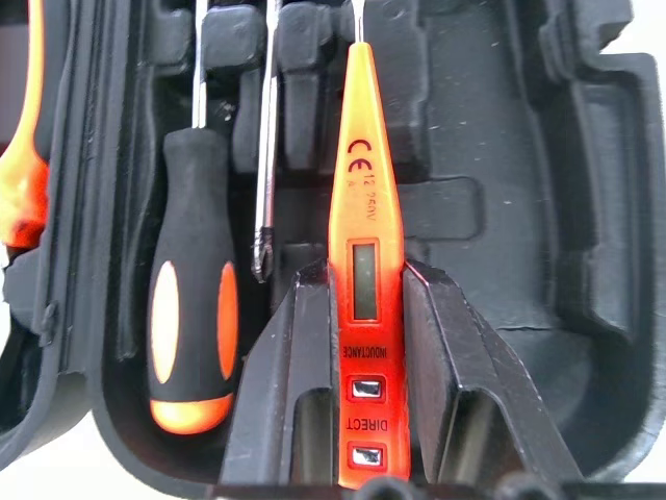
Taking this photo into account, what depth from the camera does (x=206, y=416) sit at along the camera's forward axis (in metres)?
0.104

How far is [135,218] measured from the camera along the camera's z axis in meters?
0.112

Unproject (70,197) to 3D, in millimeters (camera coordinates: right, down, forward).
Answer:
(-71, -15, 110)

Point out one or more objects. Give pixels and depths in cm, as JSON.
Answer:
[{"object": "slim orange tester pen", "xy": [361, 208], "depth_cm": 9.2}]

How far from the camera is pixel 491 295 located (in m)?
0.111

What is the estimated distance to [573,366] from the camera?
0.105 metres

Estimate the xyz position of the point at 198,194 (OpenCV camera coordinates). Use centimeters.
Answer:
(-3.7, -1.6, 11.2)

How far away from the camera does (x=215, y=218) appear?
4.40 inches

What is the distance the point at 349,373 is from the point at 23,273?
0.094 meters

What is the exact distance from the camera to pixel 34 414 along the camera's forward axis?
10.2cm

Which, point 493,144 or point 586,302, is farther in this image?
point 493,144

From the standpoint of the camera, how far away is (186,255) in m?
0.108

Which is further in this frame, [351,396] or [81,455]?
[81,455]

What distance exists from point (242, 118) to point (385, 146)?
4.8 cm

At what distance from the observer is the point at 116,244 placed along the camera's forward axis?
109mm

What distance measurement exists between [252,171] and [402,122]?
1.70 inches

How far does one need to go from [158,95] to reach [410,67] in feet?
0.239
